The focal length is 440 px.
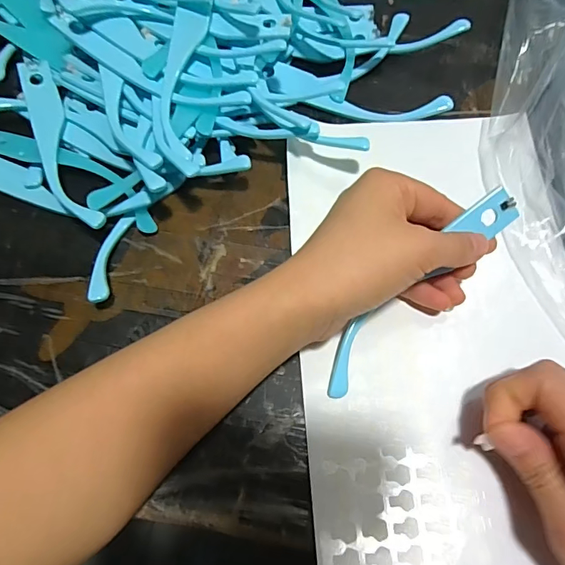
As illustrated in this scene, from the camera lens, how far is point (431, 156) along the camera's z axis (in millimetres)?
304

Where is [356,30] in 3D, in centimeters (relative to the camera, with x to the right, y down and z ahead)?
(5.3, -18.0, 33.2)

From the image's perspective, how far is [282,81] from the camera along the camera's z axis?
31.3 cm

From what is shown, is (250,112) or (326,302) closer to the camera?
(326,302)

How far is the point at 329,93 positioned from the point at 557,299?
0.650 ft

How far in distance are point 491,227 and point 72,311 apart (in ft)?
0.795

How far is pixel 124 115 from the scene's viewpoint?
292 mm

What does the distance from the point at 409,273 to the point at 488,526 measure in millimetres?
130

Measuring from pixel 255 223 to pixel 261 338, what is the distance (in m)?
0.111

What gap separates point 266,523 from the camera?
21.4 centimetres

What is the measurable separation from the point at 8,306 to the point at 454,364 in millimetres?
260

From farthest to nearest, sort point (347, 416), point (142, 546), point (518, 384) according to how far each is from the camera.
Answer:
point (142, 546) → point (347, 416) → point (518, 384)

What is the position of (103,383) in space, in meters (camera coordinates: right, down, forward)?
(-0.077, 0.044, 0.186)

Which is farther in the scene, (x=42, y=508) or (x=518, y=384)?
(x=518, y=384)

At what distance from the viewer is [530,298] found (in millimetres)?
262

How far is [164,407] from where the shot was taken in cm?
18.1

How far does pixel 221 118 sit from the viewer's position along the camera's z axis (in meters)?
0.286

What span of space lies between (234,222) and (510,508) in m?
0.218

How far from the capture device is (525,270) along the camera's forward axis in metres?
0.267

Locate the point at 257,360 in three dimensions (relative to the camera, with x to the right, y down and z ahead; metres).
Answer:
(-0.011, 0.036, 0.197)

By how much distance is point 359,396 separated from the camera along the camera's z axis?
23.8cm

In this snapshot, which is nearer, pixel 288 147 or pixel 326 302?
pixel 326 302

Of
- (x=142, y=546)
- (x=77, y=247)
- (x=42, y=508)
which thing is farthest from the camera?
(x=142, y=546)
